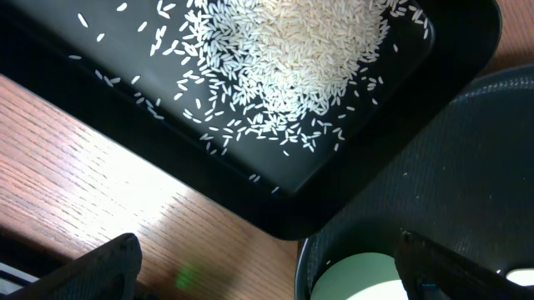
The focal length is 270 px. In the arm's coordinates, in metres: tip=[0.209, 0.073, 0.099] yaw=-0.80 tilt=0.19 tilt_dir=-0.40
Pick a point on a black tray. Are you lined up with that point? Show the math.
Black tray: at (319, 178)
Where the gripper would land: (242, 141)
Gap right in the picture ≈ 0.060 m
Gap up in the picture ≈ -0.033 m
Picture right, in the arm's axes = (cos(yaw), sin(yaw)) = (cos(-0.80), sin(-0.80)) = (0.697, -0.717)
Picture up, in the arm's axes = (-sin(yaw), cos(yaw)) = (0.717, 0.697)
Move = gap right × picture right + gap up × picture up = 0.060 × (0.697, -0.717) + (-0.033) × (0.717, 0.697) = (0.018, -0.066) m
Target = tip + move = (0.209, 0.073) + (0.018, -0.066) = (0.227, 0.007) m
Length of the move = √(0.018² + (-0.066)²) = 0.068 m
Lined up (within 0.02 m)? 0.068 ≥ 0.02, so no
